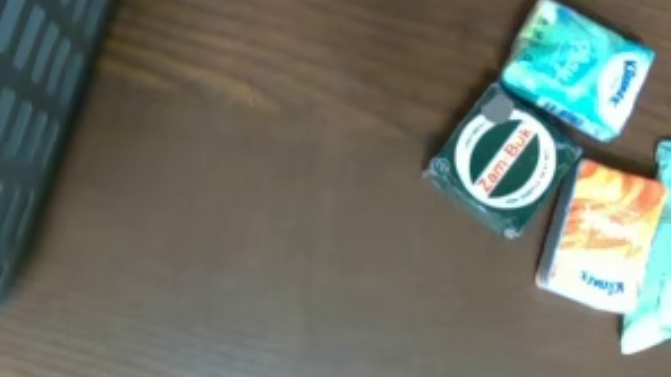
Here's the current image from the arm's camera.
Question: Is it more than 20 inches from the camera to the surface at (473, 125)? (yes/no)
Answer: No.

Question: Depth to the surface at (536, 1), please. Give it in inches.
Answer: 17.1 inches.

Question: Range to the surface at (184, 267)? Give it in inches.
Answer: 16.4 inches.

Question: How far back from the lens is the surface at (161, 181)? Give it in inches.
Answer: 16.7 inches.

